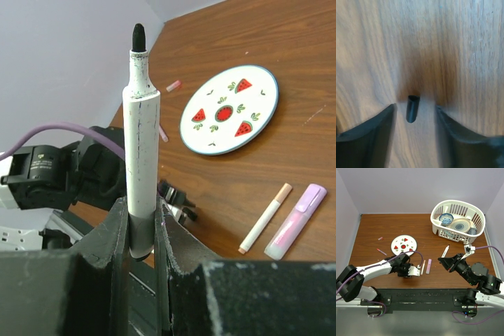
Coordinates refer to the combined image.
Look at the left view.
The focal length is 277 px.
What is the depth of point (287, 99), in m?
0.475
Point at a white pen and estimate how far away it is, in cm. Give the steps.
Position in the image: (141, 126)
Opposite edges: (125, 141), (158, 141)
Apparent size = 158 - 125 = 33 px
True size ≈ 1.2 cm
Distance from the camera = focal length × true size / apparent size = 277 × 1.2 / 33 = 10.1 cm
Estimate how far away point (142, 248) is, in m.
0.129
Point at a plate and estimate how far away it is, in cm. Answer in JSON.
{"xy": [258, 105], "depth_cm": 50.1}
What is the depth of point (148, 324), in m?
0.457
